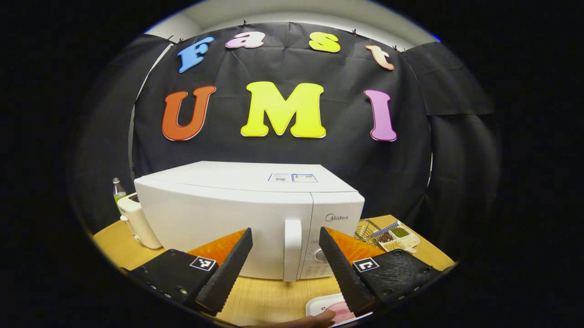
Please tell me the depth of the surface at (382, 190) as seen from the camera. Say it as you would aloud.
six hundred twenty-six millimetres
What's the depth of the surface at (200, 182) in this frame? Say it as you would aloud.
two hundred one millimetres
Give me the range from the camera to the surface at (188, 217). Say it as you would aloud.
one hundred sixty-six millimetres
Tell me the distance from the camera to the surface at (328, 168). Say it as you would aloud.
five hundred ninety millimetres
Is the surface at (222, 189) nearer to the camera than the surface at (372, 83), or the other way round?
the surface at (222, 189)
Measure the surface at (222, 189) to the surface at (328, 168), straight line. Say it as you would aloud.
four hundred seventy-nine millimetres
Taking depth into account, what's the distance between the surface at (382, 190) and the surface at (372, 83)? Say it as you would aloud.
six hundred forty-seven millimetres
